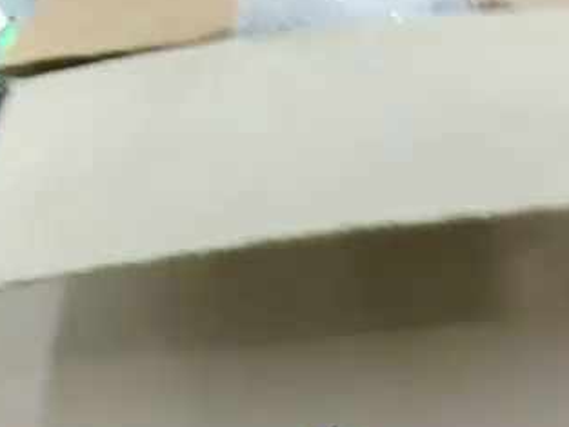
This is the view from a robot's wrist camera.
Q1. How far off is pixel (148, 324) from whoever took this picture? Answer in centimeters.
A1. 32.1 cm

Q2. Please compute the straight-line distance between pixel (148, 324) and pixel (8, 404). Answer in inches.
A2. 3.3 in

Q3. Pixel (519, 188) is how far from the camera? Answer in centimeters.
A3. 19.2 cm

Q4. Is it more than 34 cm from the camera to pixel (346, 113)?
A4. no

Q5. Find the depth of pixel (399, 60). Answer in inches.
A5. 9.9 in

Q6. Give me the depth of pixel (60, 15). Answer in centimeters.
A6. 32.3 cm

